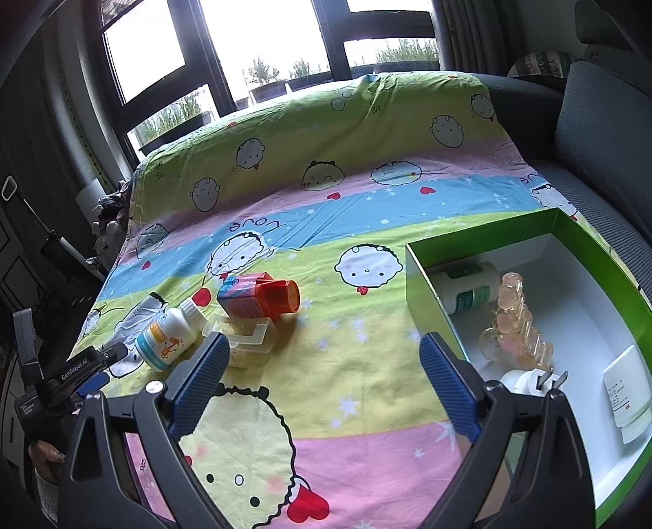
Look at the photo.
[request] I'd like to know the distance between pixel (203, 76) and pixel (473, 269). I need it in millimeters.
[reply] 1302 millimeters
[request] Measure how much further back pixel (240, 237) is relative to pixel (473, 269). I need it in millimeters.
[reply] 210 millimeters
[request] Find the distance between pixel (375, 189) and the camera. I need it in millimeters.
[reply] 421 millimeters
